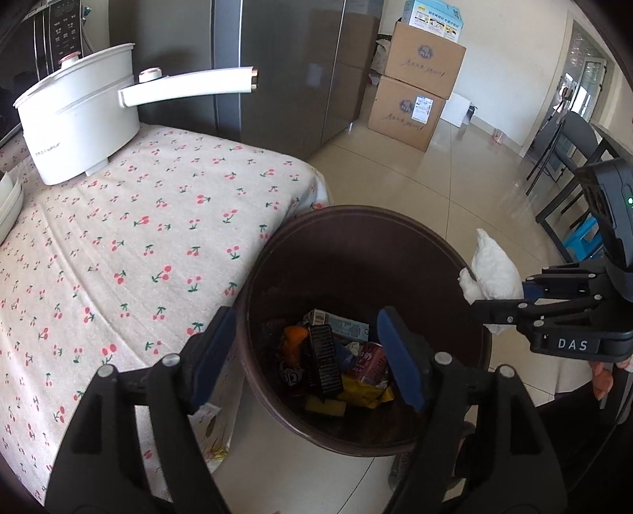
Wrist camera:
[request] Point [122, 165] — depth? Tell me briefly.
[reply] The camera sees point [122, 165] at a depth of 25.8 centimeters.
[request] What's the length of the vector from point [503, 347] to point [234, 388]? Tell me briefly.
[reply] In the real scene, point [503, 347] and point [234, 388] are separated by 67.5 centimeters, point to point.
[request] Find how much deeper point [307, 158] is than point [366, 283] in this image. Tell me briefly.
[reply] From the viewpoint, point [307, 158] is farther than point [366, 283] by approximately 44.3 centimeters.
